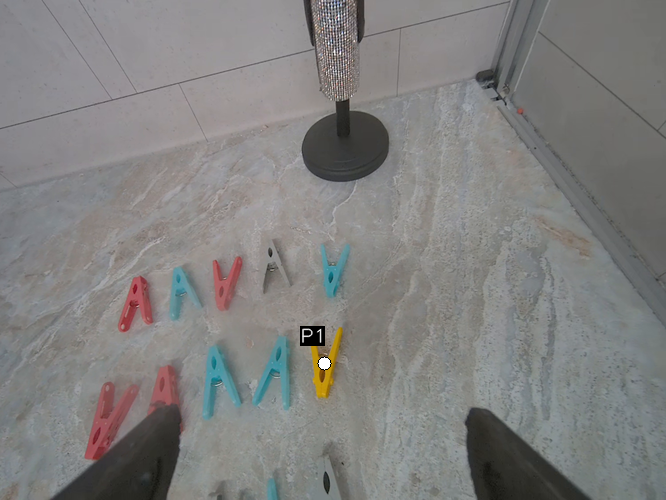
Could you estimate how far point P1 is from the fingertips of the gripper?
15.6 cm

